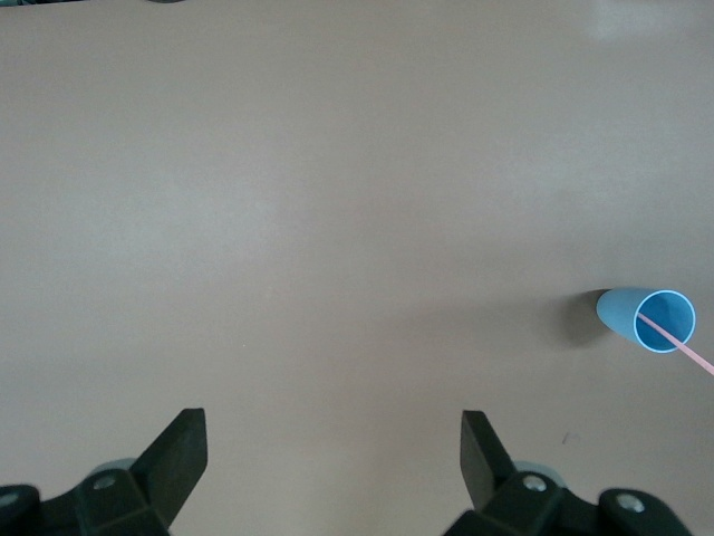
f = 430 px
Say how far the cup at (621, 310) is from the chopstick at (683, 347). In cm, please. Digits only. 8.4
How far is the point at (688, 193) from the point at (169, 77) in cm? Digits only. 75.5
Is the separation between the cup at (621, 310) and the camera under 30 cm? No.
The chopstick at (683, 347) and the point at (449, 182): which of them is farther from the lens? point at (449, 182)
need distance the point at (21, 131) to the point at (150, 315)
In cm, please. Digits only. 30.6
